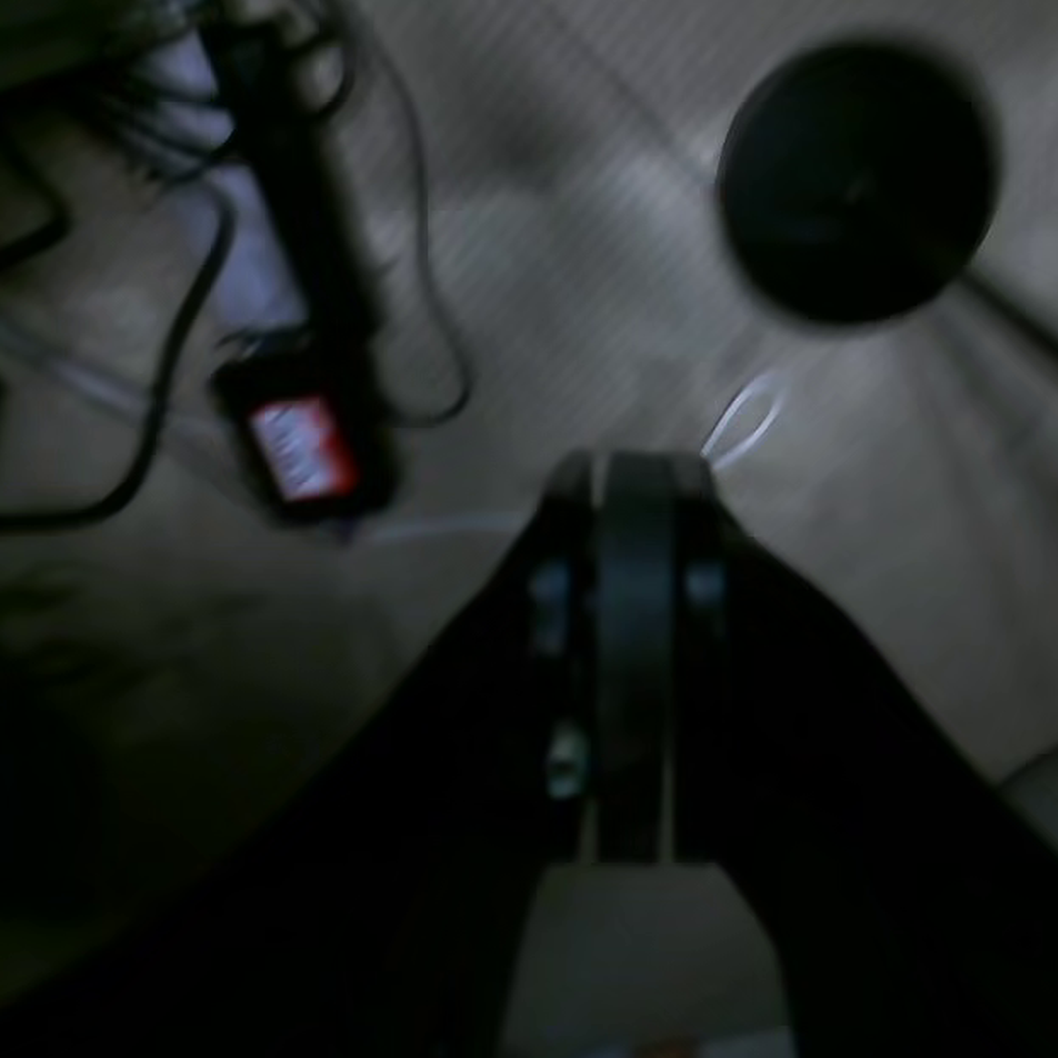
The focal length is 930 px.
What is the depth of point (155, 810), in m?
0.987
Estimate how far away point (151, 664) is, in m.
0.870
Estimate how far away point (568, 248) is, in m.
0.688
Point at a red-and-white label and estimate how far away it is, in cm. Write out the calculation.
Location: (294, 423)
Endpoints: (282, 401), (326, 497)
Size in pixels = √((326 - 282)² + (497 - 401)²) = 106 px
True size ≈ 7.4 cm
Distance from the camera = focal length × true size / size in pixels = 930 × 7.4 / 106 = 64.9 cm
